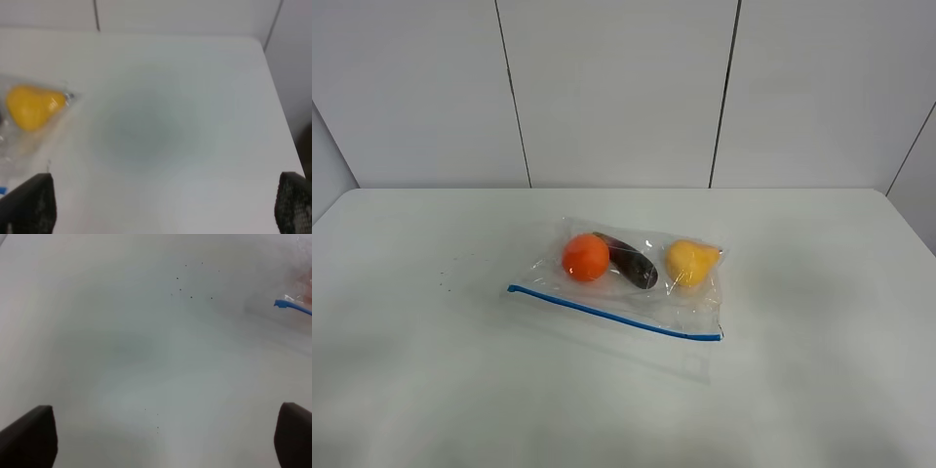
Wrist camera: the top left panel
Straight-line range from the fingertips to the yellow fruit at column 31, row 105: 44 cm.
